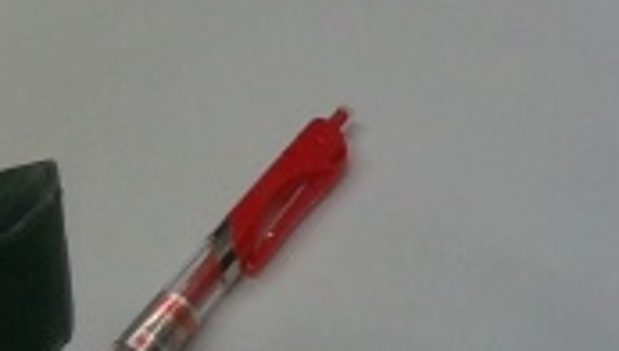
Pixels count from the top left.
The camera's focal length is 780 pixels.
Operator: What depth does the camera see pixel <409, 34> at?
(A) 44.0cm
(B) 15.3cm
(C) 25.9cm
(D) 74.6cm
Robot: C
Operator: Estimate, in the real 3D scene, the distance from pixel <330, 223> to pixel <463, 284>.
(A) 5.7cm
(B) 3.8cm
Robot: B
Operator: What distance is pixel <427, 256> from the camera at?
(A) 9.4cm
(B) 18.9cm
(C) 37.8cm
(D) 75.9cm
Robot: B
